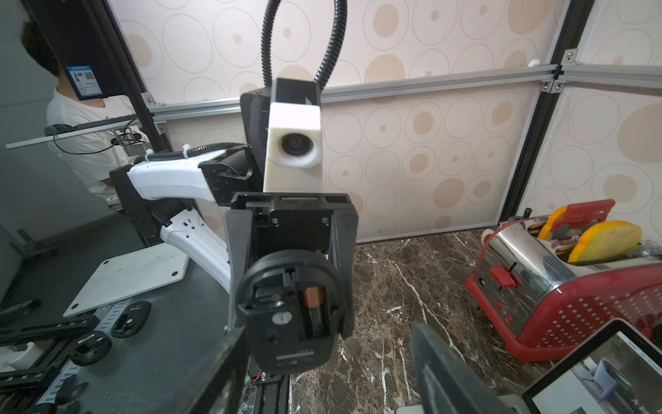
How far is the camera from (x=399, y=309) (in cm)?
55.0

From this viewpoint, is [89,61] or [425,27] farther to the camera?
[89,61]

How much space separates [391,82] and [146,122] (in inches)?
23.48

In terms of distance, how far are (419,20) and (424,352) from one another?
0.645 metres

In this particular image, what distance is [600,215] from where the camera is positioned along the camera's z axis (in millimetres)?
414

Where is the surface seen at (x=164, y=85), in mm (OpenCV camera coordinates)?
(-391, -264, 546)

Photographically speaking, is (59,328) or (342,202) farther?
(59,328)

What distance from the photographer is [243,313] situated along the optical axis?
11.8 cm

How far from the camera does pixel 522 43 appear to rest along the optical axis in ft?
1.849

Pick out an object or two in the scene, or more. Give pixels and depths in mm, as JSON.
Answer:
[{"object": "copper-tipped battery", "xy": [312, 297], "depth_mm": 126}]

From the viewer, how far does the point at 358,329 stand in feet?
1.705

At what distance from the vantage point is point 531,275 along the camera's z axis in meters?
0.398

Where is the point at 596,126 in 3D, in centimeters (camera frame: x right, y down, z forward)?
(61.6, -16.9, 53.3)

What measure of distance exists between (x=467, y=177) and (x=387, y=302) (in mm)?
455

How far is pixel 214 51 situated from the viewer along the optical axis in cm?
52.1

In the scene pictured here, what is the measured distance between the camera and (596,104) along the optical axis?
0.527 meters

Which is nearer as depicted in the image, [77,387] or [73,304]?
[77,387]

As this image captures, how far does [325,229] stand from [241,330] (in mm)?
112
